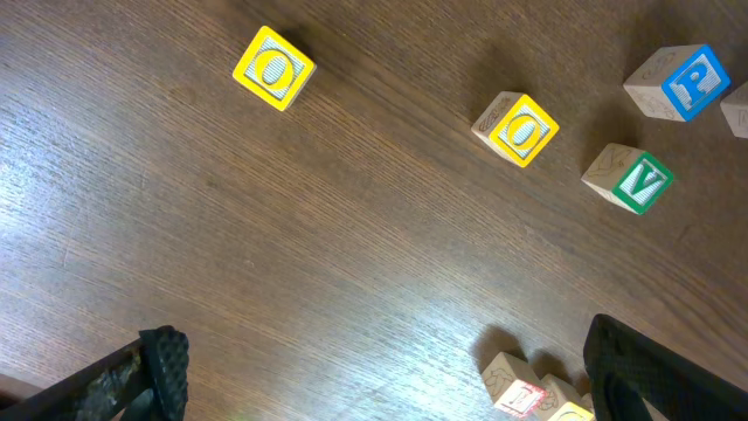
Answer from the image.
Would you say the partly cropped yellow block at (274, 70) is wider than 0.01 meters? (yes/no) Yes.
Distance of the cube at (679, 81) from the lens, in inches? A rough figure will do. The distance from the camera to the cube at (679, 81) is 8 inches.
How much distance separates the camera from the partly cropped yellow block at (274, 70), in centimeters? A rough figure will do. The partly cropped yellow block at (274, 70) lies at roughly 19 centimeters from the camera.
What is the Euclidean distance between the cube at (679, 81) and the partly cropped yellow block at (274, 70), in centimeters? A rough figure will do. A string stretched from the cube at (679, 81) to the partly cropped yellow block at (274, 70) would measure 22 centimeters.
